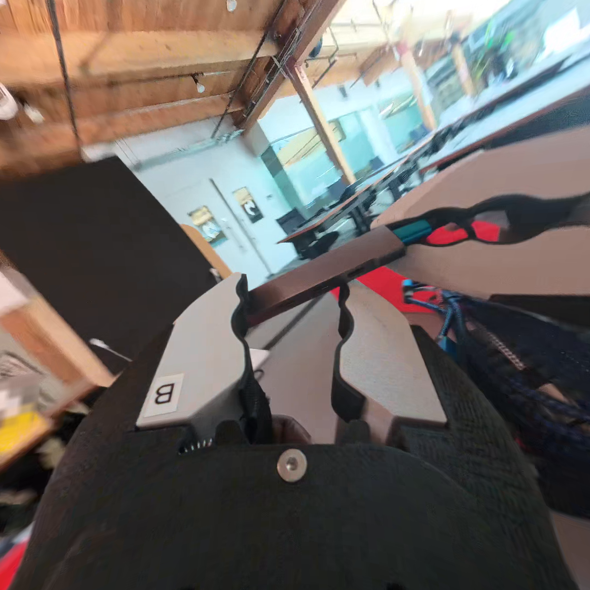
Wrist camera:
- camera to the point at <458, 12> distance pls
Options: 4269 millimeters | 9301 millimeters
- 4269 millimeters
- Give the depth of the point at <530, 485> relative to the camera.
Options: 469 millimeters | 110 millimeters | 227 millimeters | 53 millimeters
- 53 millimeters
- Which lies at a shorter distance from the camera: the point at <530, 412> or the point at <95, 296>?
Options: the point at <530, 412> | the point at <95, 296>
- the point at <530, 412>
